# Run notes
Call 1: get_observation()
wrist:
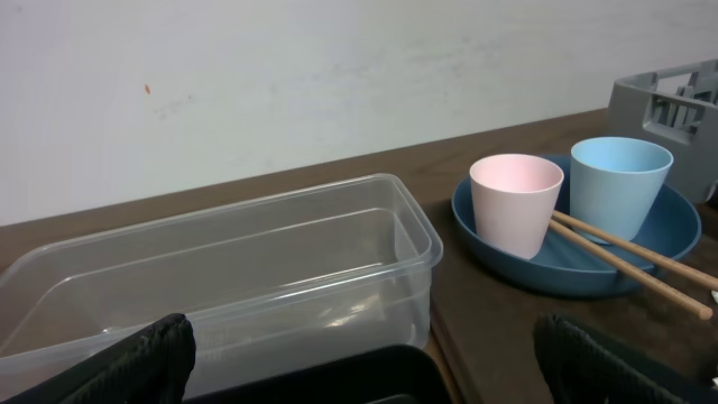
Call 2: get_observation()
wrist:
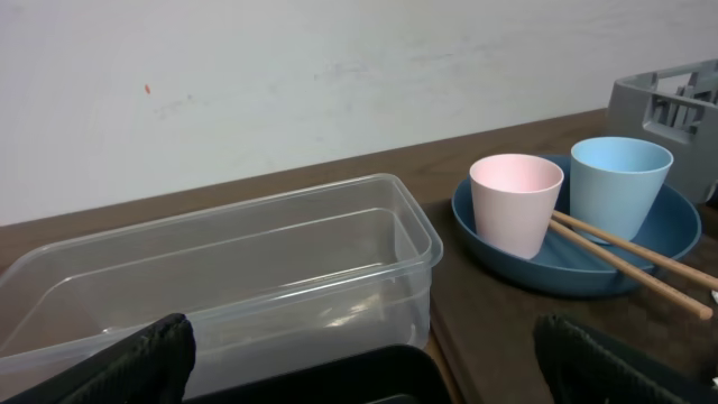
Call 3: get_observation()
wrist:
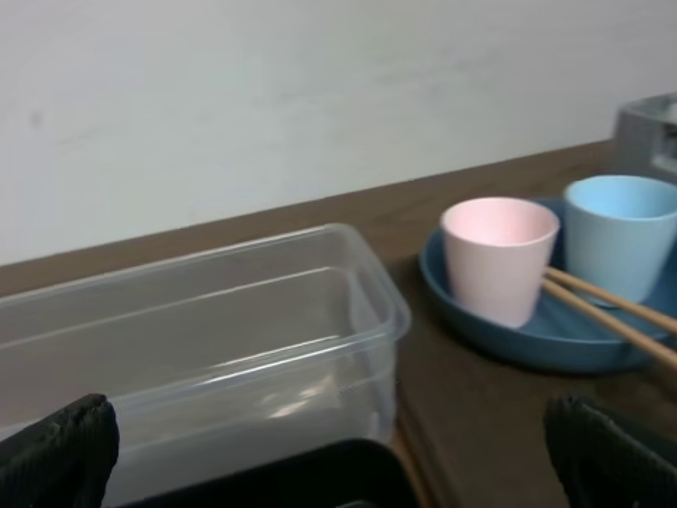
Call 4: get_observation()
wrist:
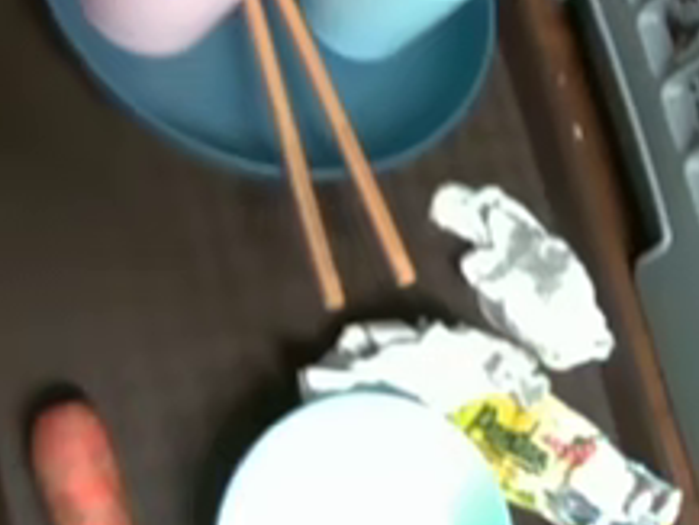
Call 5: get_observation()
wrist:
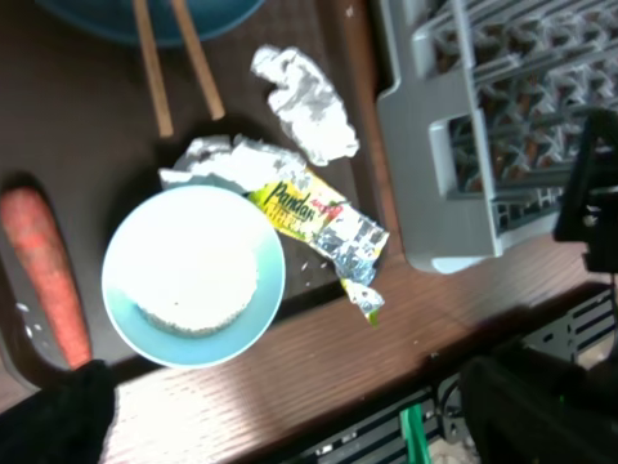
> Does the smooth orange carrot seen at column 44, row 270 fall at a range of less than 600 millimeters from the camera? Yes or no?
Yes.
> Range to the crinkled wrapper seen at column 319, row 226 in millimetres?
342 millimeters.
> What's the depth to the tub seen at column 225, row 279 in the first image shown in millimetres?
350 millimeters.
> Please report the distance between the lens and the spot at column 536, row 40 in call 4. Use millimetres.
543 millimeters.
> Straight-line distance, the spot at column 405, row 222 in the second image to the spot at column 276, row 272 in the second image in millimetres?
143 millimeters.
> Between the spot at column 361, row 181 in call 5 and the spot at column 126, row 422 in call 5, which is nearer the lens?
The spot at column 126, row 422 in call 5.
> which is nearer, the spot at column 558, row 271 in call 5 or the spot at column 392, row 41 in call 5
The spot at column 392, row 41 in call 5.
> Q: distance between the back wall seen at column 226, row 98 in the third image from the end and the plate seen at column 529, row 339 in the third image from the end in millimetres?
432 millimeters.
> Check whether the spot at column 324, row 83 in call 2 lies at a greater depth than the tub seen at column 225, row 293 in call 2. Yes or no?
Yes.
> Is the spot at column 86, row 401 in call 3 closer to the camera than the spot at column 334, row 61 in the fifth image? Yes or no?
Yes.
